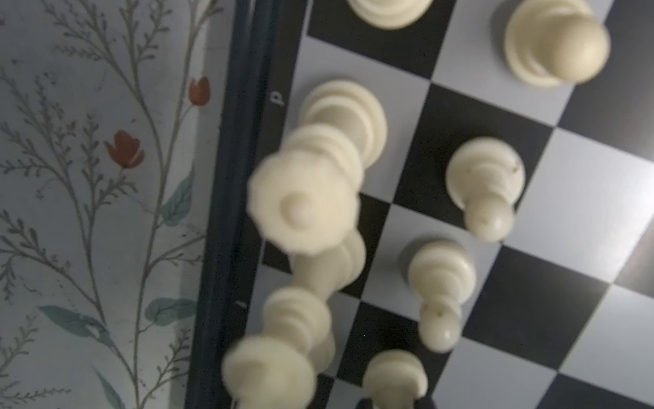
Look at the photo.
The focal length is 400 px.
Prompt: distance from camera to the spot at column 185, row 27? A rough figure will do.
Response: 11 centimetres

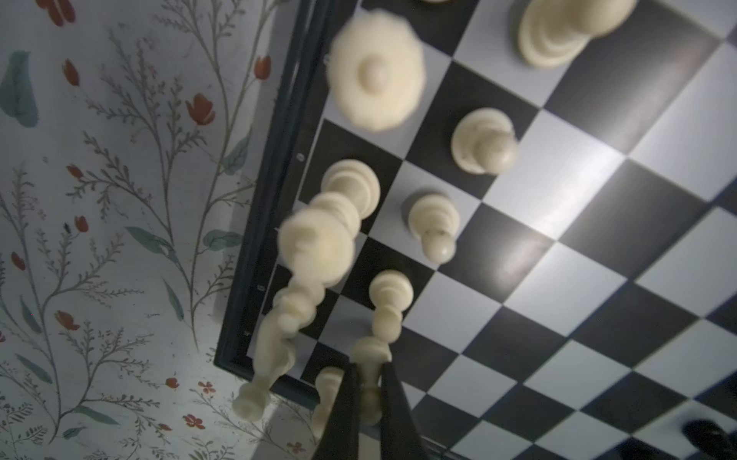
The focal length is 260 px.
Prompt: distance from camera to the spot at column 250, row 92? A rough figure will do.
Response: 10 centimetres

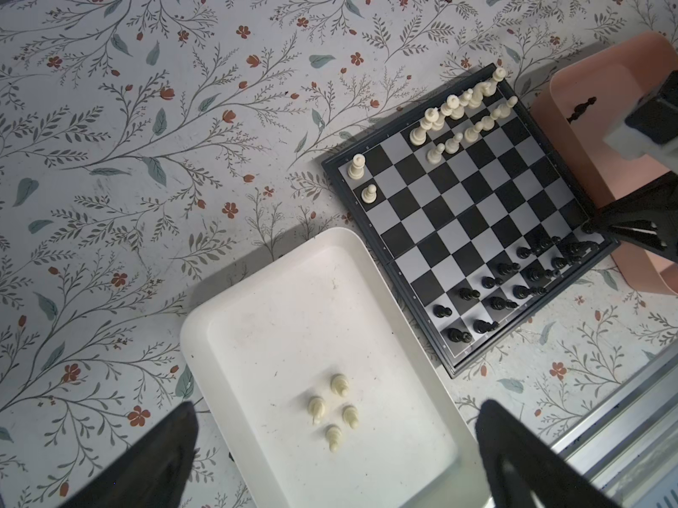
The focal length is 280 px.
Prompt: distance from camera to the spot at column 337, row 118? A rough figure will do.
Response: 34 centimetres

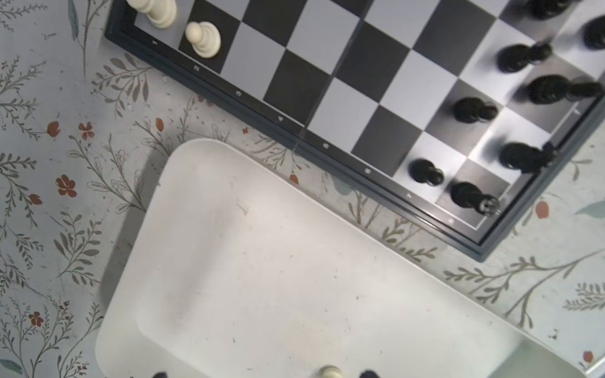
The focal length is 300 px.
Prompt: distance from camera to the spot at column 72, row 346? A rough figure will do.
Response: 24 centimetres

